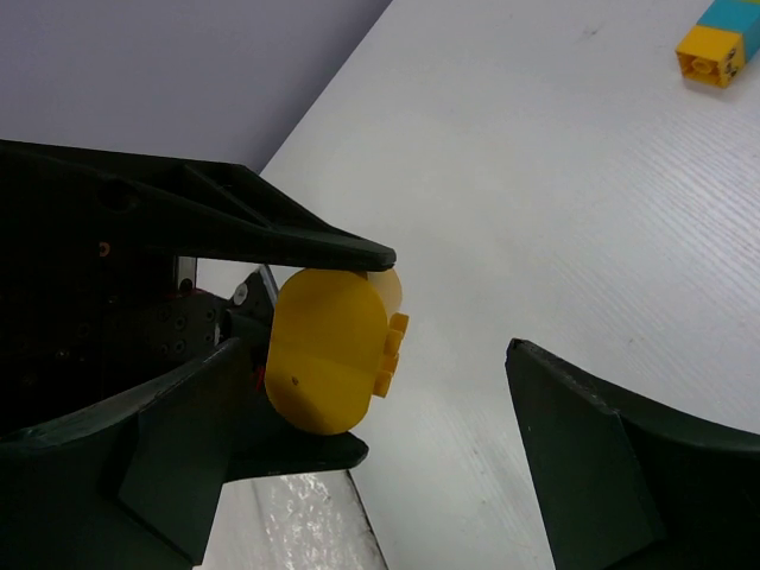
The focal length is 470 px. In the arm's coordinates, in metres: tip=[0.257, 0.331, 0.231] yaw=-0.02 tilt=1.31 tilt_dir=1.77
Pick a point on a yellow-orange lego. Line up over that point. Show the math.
Yellow-orange lego: at (710, 54)
Spot straight below the gripper: (376, 348)
Offset right in the image ≈ 0.117 m
Offset up in the image ≈ 0.209 m
Image right, in the arm's axes = (cos(yaw), sin(yaw)) = (cos(-0.02), sin(-0.02)) = (1.000, -0.020)
Image up, in the arm's axes = (-sin(yaw), cos(yaw)) = (0.020, 1.000)
Move = offset right × image right + offset up × image up = 0.117 × (1.000, -0.020) + 0.209 × (0.020, 1.000) = (0.121, 0.207) m
Target = tip + move = (0.257, 0.331) + (0.121, 0.207) = (0.378, 0.538) m
Length of the move = √(0.121² + 0.207²) = 0.240 m
Lined up before moving (within 0.02 m)? 0.240 ≥ 0.02, so no
